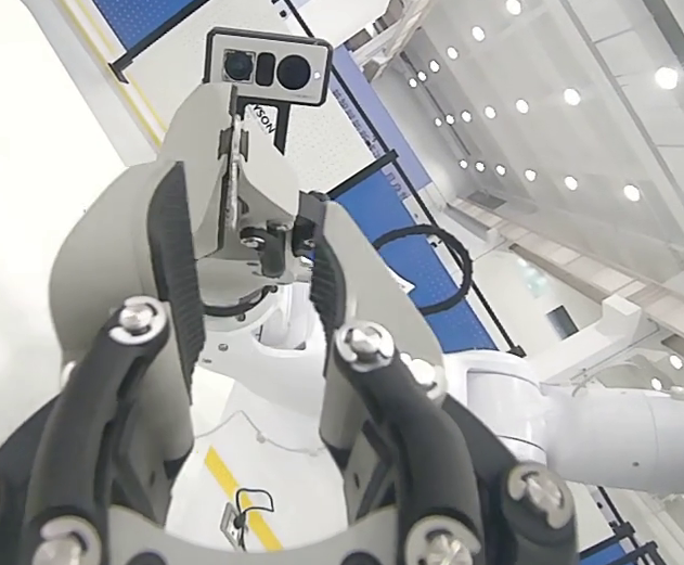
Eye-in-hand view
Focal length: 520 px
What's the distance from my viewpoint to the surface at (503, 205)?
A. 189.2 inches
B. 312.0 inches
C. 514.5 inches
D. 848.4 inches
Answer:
B. 312.0 inches
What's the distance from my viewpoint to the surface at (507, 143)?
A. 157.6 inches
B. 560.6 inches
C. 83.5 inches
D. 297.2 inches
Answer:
D. 297.2 inches
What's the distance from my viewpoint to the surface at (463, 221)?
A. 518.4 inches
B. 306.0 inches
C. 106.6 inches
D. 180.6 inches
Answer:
B. 306.0 inches
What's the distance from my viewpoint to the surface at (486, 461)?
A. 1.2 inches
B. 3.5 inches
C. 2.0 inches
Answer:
B. 3.5 inches
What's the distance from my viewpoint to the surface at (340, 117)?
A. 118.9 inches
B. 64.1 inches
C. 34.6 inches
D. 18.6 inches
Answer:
A. 118.9 inches
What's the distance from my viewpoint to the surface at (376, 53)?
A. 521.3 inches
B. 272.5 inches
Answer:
B. 272.5 inches
